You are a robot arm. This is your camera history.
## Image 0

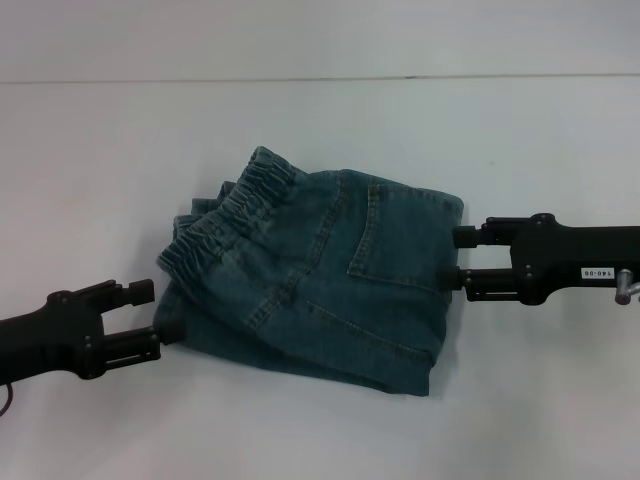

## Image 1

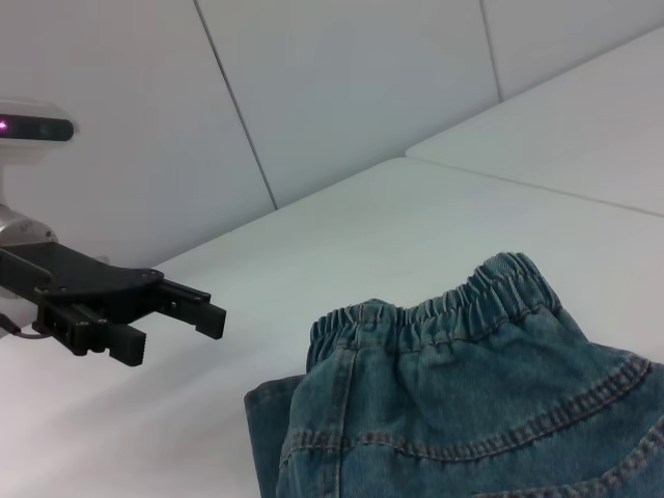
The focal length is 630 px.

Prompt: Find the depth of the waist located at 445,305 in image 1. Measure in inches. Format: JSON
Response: {"answer_in": 14.5}

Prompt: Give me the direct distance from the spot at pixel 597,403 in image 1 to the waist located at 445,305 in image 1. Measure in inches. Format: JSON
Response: {"answer_in": 3.7}

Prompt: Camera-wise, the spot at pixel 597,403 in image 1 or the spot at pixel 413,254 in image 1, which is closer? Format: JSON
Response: {"answer": "spot at pixel 597,403 in image 1"}

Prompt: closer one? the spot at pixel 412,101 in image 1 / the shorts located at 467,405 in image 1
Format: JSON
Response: {"answer": "shorts located at 467,405 in image 1"}

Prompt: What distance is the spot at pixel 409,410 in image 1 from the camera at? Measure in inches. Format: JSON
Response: {"answer_in": 13.8}

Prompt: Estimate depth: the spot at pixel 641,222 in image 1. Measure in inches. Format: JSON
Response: {"answer_in": 20.7}

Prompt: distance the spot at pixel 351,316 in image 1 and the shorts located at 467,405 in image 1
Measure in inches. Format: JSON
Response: {"answer_in": 3.6}

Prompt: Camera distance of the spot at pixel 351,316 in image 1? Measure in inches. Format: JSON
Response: {"answer_in": 15.6}

